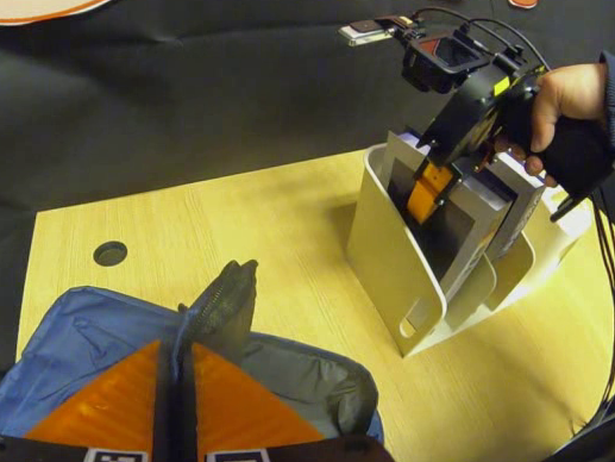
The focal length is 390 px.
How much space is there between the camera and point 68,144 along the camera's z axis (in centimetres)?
49.3

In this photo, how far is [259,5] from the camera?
0.42m

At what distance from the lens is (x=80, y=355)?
1.064 feet

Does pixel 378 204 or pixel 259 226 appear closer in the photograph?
pixel 378 204

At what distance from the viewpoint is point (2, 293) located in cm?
59.2

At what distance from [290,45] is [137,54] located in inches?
8.89

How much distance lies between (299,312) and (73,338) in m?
0.31

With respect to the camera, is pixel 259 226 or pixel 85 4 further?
pixel 259 226

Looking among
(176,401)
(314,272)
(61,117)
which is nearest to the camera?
(176,401)

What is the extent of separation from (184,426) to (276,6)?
531mm

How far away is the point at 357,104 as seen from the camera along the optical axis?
0.67 m

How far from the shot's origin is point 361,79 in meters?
0.62

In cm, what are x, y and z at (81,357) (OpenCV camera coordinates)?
(-21.7, 15.9, 32.4)

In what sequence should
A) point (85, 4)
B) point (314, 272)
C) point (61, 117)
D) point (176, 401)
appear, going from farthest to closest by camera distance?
1. point (314, 272)
2. point (61, 117)
3. point (85, 4)
4. point (176, 401)

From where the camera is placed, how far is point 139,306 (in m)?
0.39

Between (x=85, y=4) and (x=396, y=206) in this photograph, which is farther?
(x=396, y=206)

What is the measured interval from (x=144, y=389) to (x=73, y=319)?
12.46 inches

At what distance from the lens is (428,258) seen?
46.2 cm

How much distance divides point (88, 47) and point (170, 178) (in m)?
0.32

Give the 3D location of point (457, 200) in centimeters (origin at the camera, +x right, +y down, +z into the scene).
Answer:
(16.5, -3.0, 38.8)

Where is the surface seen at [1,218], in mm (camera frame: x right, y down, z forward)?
(-544, -12, 526)

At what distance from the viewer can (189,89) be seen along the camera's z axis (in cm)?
50.2

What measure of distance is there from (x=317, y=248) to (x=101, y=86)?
17.23 inches
